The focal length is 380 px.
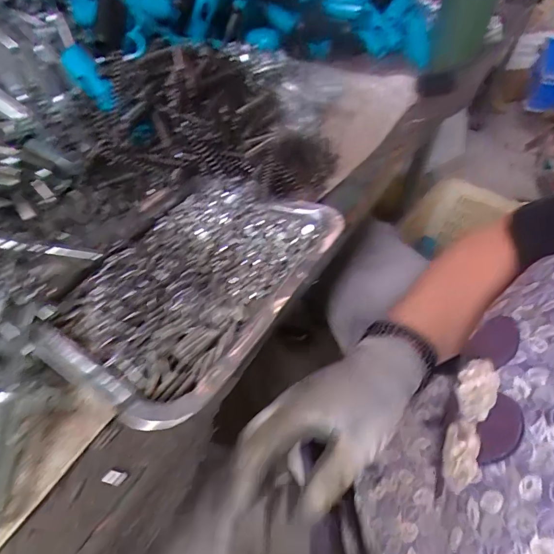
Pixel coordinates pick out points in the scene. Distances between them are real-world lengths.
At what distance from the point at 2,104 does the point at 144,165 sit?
0.15m

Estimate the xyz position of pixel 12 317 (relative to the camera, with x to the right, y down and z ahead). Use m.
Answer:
(-0.190, 0.029, 0.268)

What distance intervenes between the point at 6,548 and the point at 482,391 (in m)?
0.28

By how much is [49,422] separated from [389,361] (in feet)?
0.78

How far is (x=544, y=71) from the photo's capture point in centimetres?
175.9

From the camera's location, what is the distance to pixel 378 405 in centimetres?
25.5

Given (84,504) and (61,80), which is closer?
(84,504)

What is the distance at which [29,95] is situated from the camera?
1.308 feet

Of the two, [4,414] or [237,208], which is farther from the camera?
[237,208]

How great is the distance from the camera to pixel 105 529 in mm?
213

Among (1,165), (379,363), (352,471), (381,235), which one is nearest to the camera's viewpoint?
(352,471)

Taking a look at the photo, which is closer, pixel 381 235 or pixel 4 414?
pixel 4 414

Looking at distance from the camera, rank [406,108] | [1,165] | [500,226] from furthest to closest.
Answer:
1. [406,108]
2. [500,226]
3. [1,165]

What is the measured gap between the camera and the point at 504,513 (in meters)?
0.18

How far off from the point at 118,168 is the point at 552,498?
1.364 feet

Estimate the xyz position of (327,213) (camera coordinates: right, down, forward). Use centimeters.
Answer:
(5.0, -6.3, 37.0)

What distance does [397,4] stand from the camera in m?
0.85

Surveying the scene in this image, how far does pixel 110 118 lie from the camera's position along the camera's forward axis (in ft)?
1.23

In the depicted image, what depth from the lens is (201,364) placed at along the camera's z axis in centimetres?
26.6

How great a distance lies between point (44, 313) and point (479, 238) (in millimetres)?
403

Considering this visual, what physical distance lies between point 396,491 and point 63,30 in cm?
59.1

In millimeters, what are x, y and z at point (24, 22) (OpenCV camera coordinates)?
(-291, -293, 434)

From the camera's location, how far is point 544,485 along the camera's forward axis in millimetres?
175
